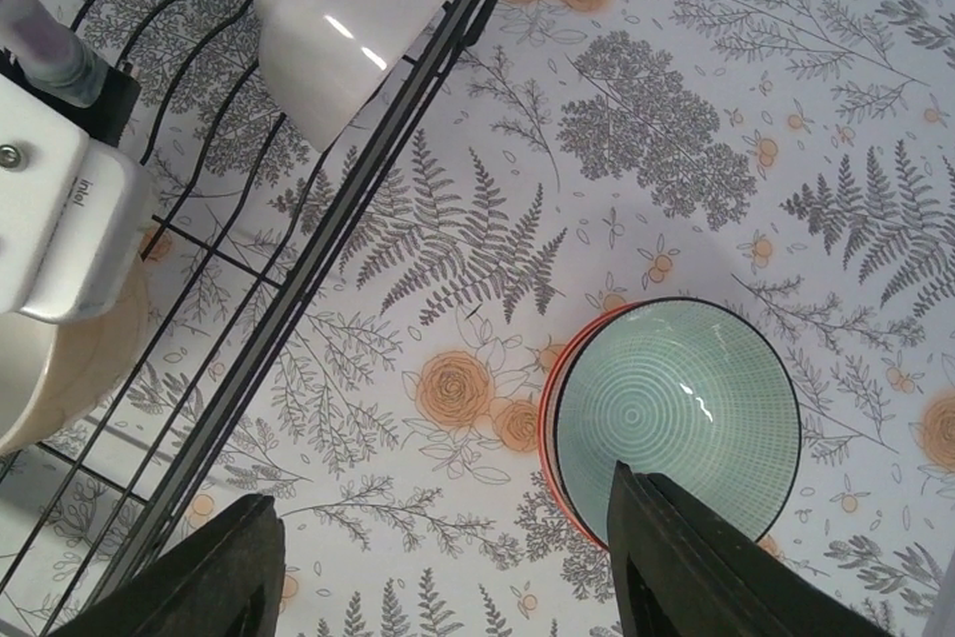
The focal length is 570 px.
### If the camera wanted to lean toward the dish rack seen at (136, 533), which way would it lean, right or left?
Left.

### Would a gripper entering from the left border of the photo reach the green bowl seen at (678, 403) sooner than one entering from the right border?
No.

